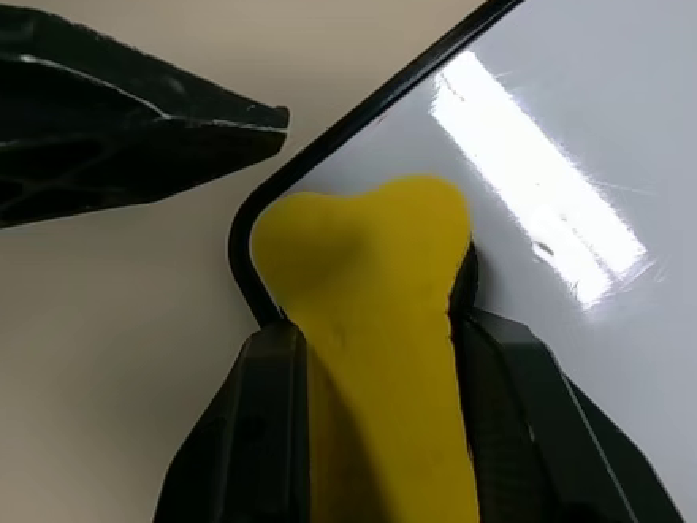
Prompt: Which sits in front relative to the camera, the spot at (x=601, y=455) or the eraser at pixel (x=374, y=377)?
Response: the spot at (x=601, y=455)

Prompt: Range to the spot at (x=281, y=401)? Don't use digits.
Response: seven centimetres

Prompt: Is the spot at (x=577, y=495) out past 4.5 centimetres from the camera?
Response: yes

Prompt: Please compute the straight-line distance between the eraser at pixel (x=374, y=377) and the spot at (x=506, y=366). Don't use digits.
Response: two centimetres

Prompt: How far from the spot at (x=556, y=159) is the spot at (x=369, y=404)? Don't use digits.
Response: five centimetres

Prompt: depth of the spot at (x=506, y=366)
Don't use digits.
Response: eight centimetres

